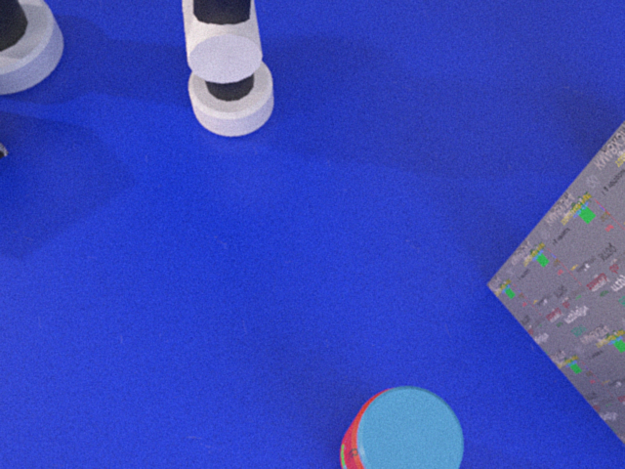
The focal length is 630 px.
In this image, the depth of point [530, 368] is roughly 20 inches.
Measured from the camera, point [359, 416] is 14 inches away.
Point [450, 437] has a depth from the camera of 14 inches.
